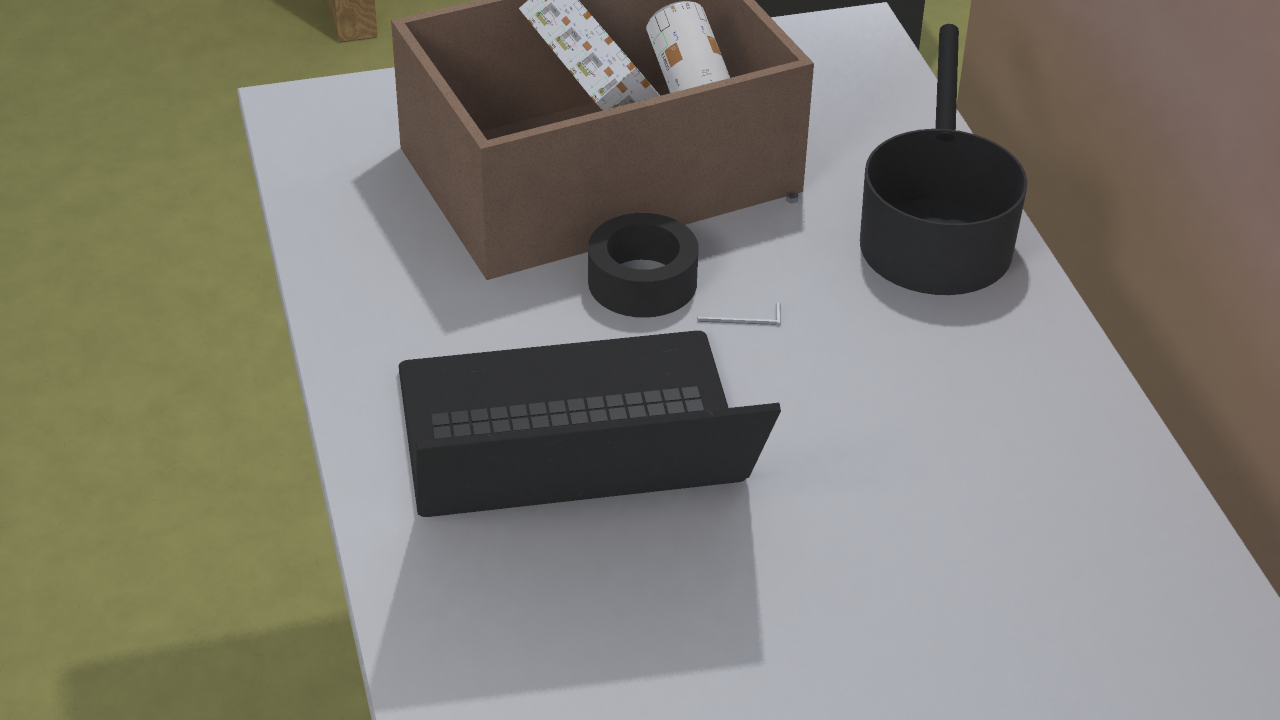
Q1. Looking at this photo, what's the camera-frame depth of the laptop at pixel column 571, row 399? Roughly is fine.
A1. Around 7 feet.

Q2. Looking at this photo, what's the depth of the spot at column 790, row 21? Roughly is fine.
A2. Around 8 feet.

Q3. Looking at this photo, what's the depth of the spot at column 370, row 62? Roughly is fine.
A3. Around 13 feet.

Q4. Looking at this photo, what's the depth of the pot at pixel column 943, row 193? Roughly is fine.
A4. Around 8 feet.

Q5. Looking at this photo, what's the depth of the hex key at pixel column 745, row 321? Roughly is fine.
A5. Around 7 feet.

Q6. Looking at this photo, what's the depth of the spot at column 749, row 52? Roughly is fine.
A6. Around 8 feet.

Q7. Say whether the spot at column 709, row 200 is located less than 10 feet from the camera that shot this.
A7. Yep.

